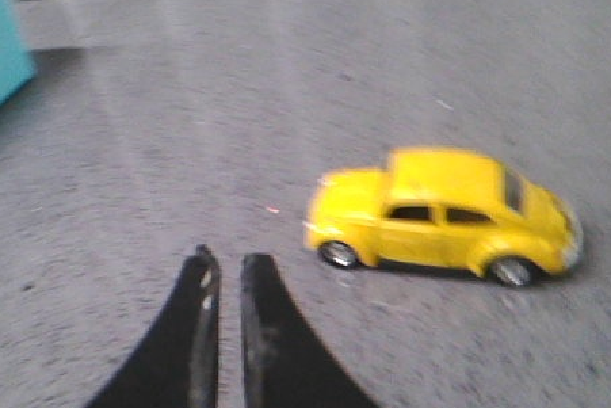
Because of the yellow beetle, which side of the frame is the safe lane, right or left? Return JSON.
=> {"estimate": "left"}
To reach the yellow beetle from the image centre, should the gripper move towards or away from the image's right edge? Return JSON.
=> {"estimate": "towards"}
